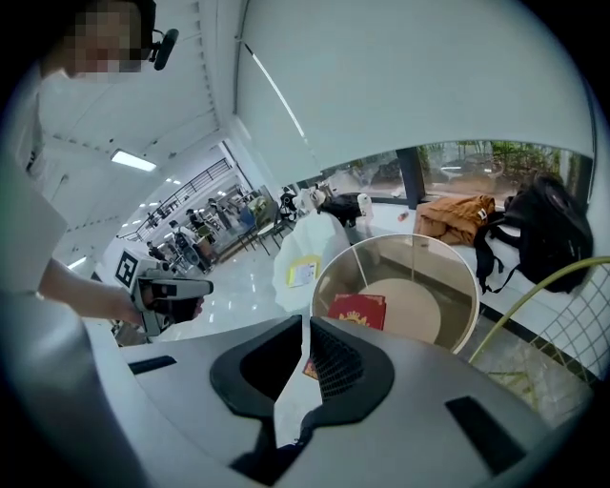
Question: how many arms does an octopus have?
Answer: an octopus has eight arms.

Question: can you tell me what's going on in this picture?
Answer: a black-tipped gripper points toward a round table with a red booklet on it in a bright white room, with a backpack and a brown jacket by the window and a person holding a device on the left.

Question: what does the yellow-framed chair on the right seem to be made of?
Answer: it looks like it's made of metal, with a wire mesh.

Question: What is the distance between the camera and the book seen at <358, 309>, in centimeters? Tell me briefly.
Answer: From where the picture was taken, the book seen at <358, 309> is about 39.6 centimeters away.

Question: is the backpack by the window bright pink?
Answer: no, it's black.

